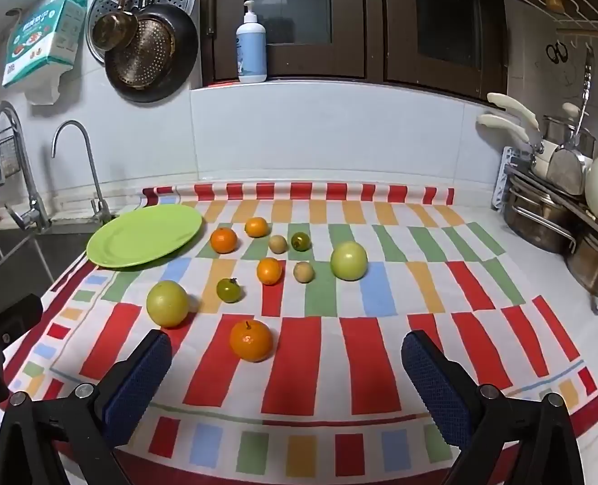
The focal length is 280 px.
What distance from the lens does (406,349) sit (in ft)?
0.33

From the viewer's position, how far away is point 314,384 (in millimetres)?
226

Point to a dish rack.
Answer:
(561, 199)

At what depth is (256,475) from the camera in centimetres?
15.0

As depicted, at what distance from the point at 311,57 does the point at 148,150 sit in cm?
42.3

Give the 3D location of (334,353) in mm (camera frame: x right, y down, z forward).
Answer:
(36, 108, 256)

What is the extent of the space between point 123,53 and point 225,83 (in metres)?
0.24

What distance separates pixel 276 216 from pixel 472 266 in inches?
14.02

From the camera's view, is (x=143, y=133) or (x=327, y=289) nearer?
(x=327, y=289)

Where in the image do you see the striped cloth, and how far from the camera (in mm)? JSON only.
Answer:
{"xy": [327, 366], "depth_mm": 244}

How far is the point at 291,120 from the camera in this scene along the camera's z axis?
0.53 metres

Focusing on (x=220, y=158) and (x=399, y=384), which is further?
(x=220, y=158)

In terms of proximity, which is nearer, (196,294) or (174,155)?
(196,294)

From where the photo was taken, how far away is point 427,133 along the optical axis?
1.734 ft

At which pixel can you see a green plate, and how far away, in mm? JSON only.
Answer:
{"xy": [144, 236], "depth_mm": 446}

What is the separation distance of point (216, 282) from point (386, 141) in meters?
0.44

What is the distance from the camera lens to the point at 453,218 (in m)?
0.51

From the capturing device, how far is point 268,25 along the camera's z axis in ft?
1.58

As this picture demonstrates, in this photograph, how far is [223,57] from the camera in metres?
0.51

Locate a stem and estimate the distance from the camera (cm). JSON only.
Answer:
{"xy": [248, 326], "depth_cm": 24.1}

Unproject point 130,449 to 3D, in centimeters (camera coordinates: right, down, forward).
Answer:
(-13.7, 17.1, 15.1)
